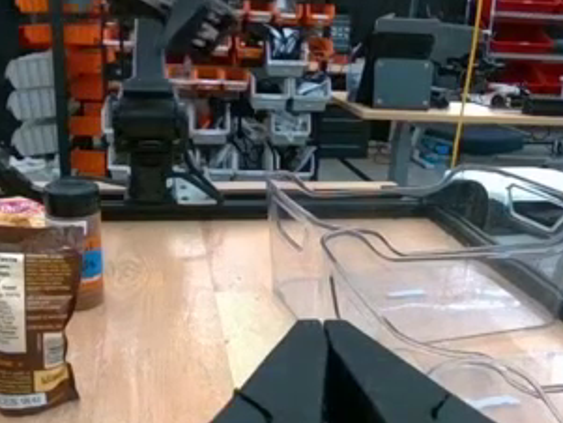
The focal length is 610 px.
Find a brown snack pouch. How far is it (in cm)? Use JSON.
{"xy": [19, 262], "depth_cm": 34.6}
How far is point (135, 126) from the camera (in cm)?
70.6
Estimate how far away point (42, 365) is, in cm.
37.3
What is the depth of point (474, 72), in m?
2.67
